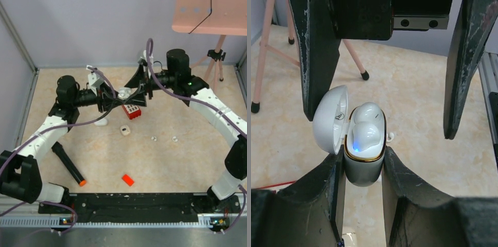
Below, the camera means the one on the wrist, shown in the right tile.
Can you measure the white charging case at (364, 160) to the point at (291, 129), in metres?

0.417 m

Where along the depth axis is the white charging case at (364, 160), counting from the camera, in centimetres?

11.2 cm

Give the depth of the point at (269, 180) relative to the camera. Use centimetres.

40.9 cm

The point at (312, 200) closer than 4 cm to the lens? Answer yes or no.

No

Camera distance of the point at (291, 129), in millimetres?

488 mm

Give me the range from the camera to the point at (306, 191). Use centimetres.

7.7 cm

